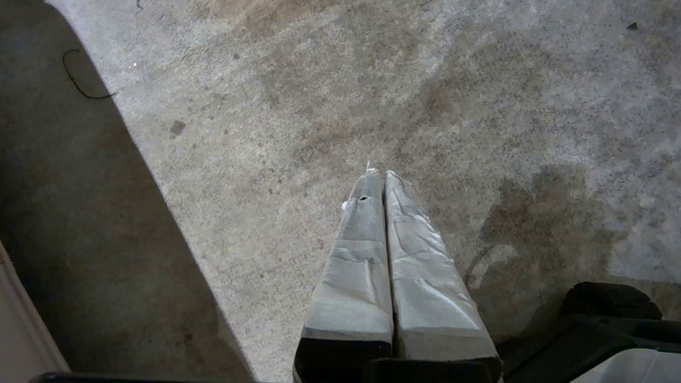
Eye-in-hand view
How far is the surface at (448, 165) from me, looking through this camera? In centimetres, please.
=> Roughly 54.1 cm.
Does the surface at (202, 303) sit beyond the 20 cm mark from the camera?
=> Yes.
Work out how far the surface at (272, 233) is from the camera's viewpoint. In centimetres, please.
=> Roughly 55.7 cm.
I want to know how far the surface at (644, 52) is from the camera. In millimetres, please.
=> Roughly 521 mm.
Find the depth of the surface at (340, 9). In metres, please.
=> Roughly 0.541 m.
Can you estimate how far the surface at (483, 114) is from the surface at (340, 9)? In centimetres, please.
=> Roughly 25.7 cm.
